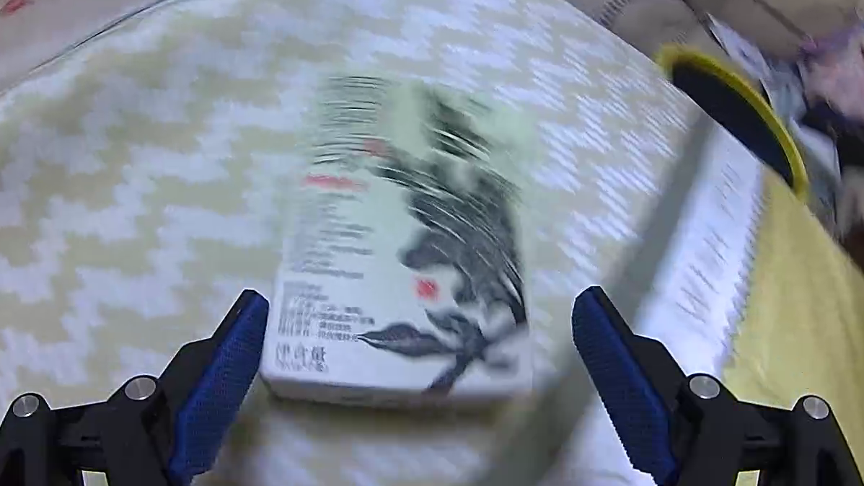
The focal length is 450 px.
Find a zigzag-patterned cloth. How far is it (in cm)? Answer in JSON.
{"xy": [97, 154], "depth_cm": 13.9}
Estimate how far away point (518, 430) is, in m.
0.125
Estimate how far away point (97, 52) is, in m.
0.148
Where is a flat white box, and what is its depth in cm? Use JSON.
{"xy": [404, 248], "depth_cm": 12.8}
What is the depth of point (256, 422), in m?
0.110
